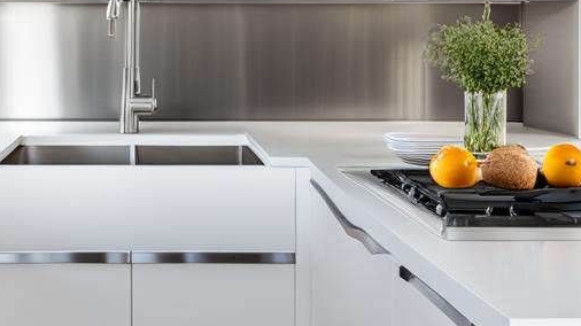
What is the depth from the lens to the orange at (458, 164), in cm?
187.8
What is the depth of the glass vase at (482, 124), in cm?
241.8
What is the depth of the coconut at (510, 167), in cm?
185.4
